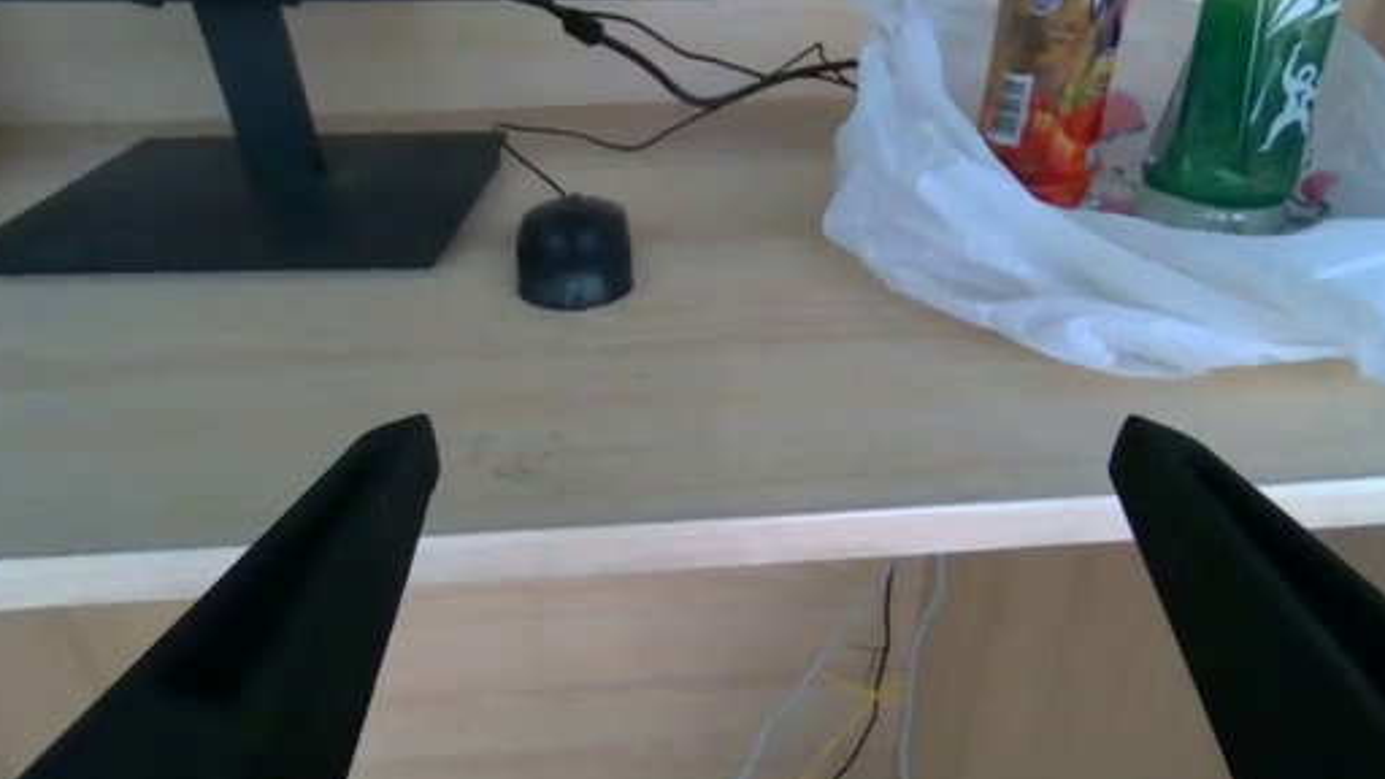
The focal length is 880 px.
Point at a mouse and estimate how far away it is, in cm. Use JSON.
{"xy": [574, 242], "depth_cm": 37.0}
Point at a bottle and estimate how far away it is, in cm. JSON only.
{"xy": [1224, 163], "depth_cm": 40.8}
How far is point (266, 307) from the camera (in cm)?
37.0
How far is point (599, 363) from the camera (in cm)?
32.8
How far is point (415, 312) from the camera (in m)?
0.365
